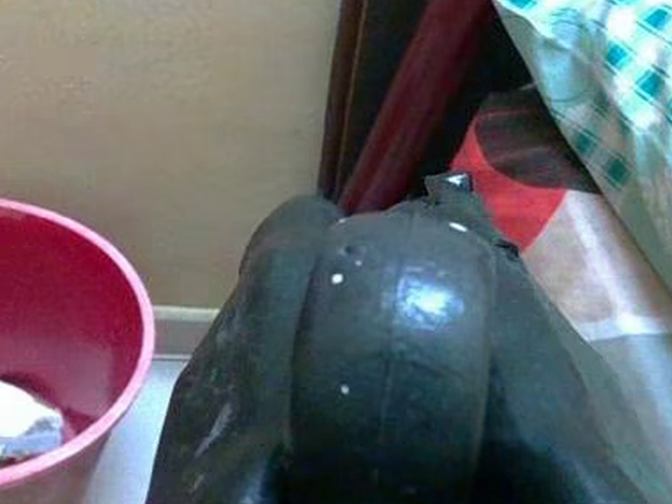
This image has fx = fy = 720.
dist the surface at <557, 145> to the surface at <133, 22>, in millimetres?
Estimated: 358 mm.
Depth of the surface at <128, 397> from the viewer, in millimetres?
Roughly 589 mm.
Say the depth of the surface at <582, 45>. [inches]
It's about 16.1 in away.
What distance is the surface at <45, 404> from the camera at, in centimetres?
Maybe 80.7 cm.
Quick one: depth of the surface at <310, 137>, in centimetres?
The depth is 69.6 cm.
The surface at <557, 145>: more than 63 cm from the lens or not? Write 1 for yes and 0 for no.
0
